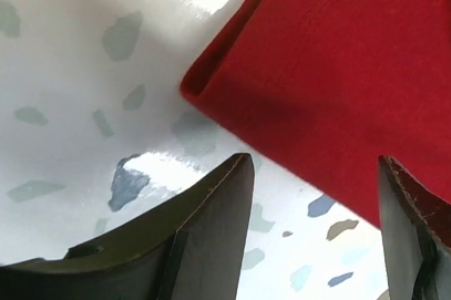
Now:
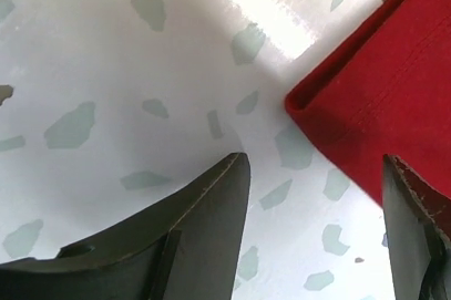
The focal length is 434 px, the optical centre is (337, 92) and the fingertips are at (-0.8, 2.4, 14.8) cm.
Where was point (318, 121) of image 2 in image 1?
[220, 104]
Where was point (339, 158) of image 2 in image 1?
[252, 139]
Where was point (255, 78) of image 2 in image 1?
[137, 71]
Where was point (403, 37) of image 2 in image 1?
[287, 11]
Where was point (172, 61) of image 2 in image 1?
[38, 66]
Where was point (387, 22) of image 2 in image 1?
out of view
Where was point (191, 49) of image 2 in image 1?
[57, 51]
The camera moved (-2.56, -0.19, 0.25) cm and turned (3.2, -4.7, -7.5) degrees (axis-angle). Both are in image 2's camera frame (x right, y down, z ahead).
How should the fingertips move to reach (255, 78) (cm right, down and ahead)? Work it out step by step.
Same point in image 1: (137, 71)
Lens distortion: small
Corrected for the turn = (137, 71) rotated by (-3.2, 4.7, 7.5) degrees = (182, 73)
Shift in x = 182 - 255 = -73 px
Pixels from centre = 182 - 337 = -155 px
Depth = (focal length * move right - pixels from centre * move ahead) / shift = (434 * (-2.56) - (-155) * 0.25) / (-73) = (-1111.04 - (-38.75)) / (-73) = -1072.29 / (-73) = 14.7 cm
Right of the camera = (x - centre x) * depth / focal length = (255 - 337) * 14.7 / 434 = -2.8 cm
Down from the camera = (y - centre y) * depth / focal length = (78 - 92) * 14.7 / 434 = -0.5 cm
From the fingertips = (right, down, depth) - fingertips = (-2.8, -0.5, 14.7) - (-0.8, 2.4, 14.8) = (-2.0, -2.9, -0.1) cm
Between the fingers? no
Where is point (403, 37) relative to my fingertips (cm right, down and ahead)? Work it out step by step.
Same point in image 1: (287, 11)
Lens distortion: small
Corrected for the turn = (287, 11) rotated by (-3.2, 4.7, 7.5) degrees = (332, 33)
Shift in x = 332 - 403 = -71 px
Pixels from centre = 332 - 337 = -5 px
Depth = (focal length * move right - pixels from centre * move ahead) / shift = (434 * (-2.56) - (-5) * 0.25) / (-71) = (-1111.04 - (-1.25)) / (-71) = -1109.79 / (-71) = 15.6 cm
Right of the camera = (x - centre x) * depth / focal length = (403 - 337) * 15.6 / 434 = 2.4 cm
Down from the camera = (y - centre y) * depth / focal length = (37 - 92) * 15.6 / 434 = -2.0 cm
From the fingertips = (right, down, depth) - fingertips = (2.4, -2.0, 15.6) - (-0.8, 2.4, 14.8) = (3.2, -4.4, 0.8) cm
Between the fingers? no
